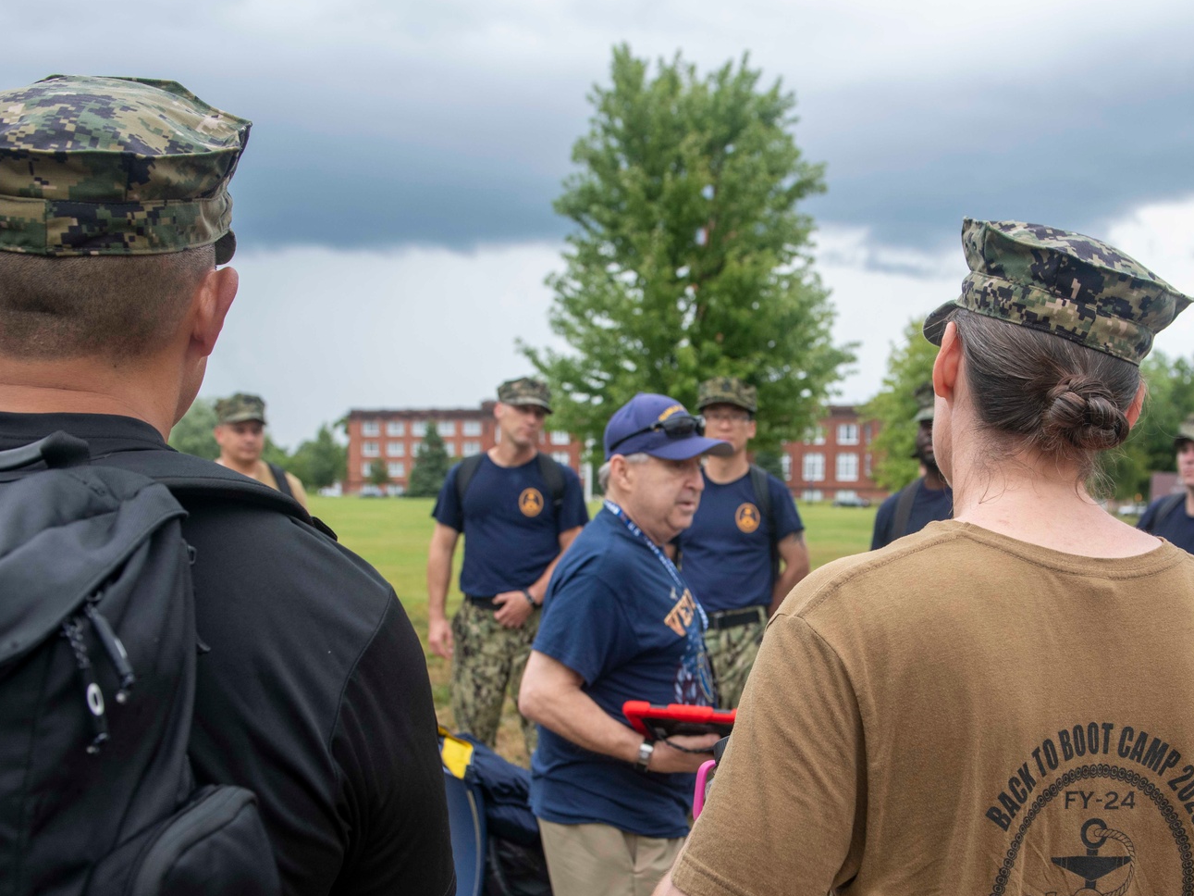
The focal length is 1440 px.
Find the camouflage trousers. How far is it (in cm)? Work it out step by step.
Position in the image: (488, 671)
Endpoints: (486, 608), (490, 743)
Apparent span = sqrt((490 - 486)**2 + (743 - 608)**2) = 135 px
True span ~ 40.7 cm
Depth = focal length * true span / apparent span = 1440 * 40.7 / 135 = 434.1 cm
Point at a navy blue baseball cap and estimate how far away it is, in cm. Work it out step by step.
Position in the image: (658, 430)
Endpoints: (609, 423), (729, 441)
Apparent span = sqrt((729 - 609)**2 + (441 - 423)**2) = 121 px
True span ~ 20.2 cm
Depth = focal length * true span / apparent span = 1440 * 20.2 / 121 = 240.4 cm
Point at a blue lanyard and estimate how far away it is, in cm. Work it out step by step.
Position in the image: (658, 558)
Endpoints: (607, 499), (710, 627)
Apparent span = sqrt((710 - 607)**2 + (627 - 499)**2) = 164 px
True span ~ 27.1 cm
Depth = focal length * true span / apparent span = 1440 * 27.1 / 164 = 238.0 cm
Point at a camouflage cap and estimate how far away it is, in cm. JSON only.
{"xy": [83, 166], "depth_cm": 117.4}
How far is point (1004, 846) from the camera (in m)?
1.263
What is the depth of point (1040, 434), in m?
1.301
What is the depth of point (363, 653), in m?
1.203
